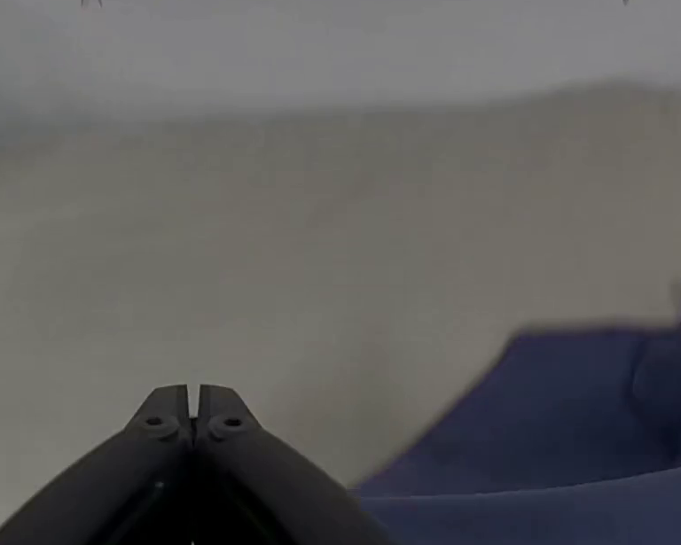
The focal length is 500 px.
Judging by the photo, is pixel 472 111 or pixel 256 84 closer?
pixel 472 111

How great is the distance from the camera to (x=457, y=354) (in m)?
0.415

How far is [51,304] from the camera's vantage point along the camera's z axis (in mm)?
470

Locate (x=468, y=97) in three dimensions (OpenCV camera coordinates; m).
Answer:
(0.237, -0.294, 0.845)

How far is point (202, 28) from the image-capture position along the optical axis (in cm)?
79.0

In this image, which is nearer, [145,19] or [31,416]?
[31,416]

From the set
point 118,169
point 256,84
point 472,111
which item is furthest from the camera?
point 256,84

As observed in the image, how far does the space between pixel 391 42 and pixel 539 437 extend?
0.688 meters

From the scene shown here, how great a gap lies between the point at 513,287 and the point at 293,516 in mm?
430

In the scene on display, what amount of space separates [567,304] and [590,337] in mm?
47

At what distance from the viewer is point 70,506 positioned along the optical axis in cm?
6.5

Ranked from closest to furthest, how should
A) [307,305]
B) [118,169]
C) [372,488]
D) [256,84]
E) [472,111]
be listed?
[372,488], [307,305], [118,169], [472,111], [256,84]

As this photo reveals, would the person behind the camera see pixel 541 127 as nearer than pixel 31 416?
No

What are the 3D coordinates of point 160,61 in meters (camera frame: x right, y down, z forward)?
(-0.325, -0.391, 0.829)

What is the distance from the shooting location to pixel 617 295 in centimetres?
44.5

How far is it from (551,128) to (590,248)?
276mm

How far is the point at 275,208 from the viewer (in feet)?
1.950

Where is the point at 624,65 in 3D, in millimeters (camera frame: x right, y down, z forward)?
(555, -341, 813)

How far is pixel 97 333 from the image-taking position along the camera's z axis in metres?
0.441

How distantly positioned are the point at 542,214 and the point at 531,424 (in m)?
0.277

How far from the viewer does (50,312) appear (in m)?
0.461

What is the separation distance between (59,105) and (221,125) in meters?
0.408

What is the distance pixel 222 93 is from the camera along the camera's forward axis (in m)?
0.873
